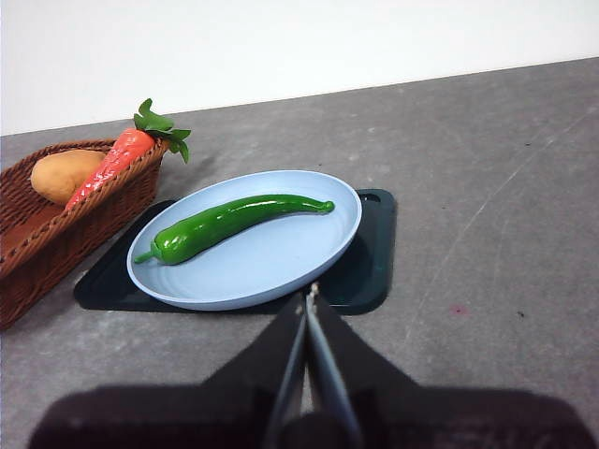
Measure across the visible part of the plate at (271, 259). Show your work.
Real size ≈ 18.8 cm
Edges: (131, 279), (360, 203)
Apparent size = sqrt((360 - 131)^2 + (279 - 203)^2) = 241 px
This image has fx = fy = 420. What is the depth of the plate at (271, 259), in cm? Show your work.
Depth = focal length * real size / apparent size = 420 * 18.8 / 241 = 32.8 cm
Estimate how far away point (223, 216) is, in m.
0.377
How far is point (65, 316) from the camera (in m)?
0.346
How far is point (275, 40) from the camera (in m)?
0.702
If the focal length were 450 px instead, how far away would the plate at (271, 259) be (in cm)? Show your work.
Depth = focal length * real size / apparent size = 450 * 18.8 / 241 = 35.1 cm
